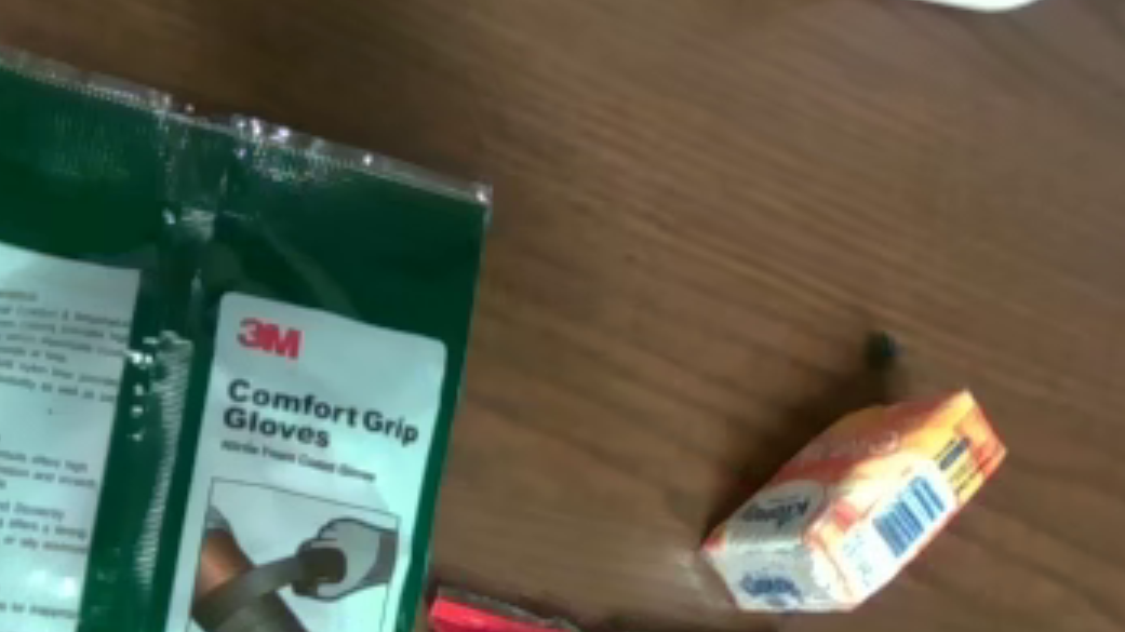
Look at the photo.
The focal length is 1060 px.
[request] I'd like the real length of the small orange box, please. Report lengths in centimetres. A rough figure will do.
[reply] About 9 cm
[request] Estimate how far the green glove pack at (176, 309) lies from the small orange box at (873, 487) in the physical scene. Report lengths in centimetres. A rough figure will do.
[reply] About 19 cm
